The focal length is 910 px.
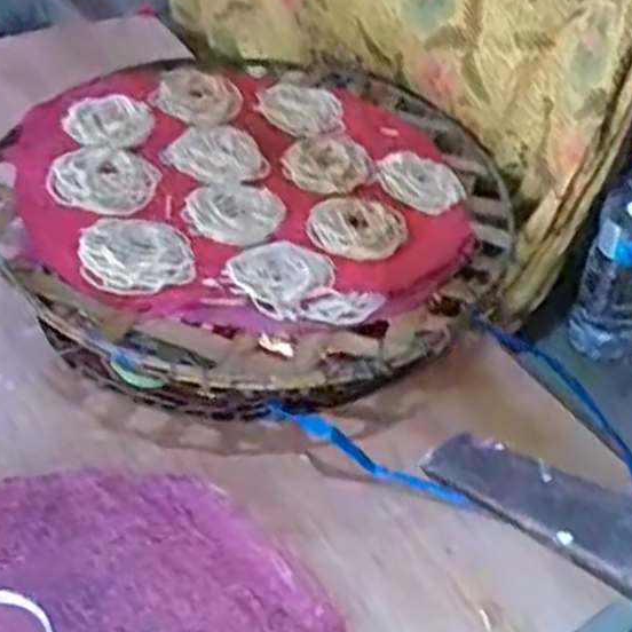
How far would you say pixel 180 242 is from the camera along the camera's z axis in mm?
697

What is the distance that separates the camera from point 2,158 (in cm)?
80.0

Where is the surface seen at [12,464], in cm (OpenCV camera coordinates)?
(-21.6, 10.7, 67.1)

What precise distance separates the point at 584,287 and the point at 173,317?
415mm

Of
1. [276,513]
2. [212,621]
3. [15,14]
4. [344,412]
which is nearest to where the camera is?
[212,621]

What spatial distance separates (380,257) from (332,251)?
0.121 ft

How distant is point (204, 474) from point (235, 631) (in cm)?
13.0

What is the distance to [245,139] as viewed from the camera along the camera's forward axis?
0.803 metres

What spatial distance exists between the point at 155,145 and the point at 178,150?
3.4 cm

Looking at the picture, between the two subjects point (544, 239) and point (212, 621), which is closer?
point (212, 621)

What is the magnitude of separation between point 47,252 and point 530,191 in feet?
1.293

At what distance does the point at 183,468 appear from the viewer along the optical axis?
0.666m

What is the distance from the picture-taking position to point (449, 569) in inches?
23.79

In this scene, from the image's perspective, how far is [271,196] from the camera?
733mm

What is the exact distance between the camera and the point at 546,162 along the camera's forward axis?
2.456 feet

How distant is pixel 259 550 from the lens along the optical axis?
614 millimetres

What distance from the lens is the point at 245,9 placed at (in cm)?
115.0

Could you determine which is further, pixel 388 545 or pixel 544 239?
pixel 544 239

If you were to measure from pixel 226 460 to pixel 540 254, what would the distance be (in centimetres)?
31.5

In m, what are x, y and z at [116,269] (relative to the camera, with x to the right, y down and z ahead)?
(-0.141, -0.031, 0.679)

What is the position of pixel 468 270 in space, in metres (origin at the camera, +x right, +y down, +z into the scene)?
(0.120, -0.035, 0.714)

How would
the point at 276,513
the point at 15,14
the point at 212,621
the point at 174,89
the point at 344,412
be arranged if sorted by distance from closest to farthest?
the point at 212,621, the point at 276,513, the point at 344,412, the point at 174,89, the point at 15,14
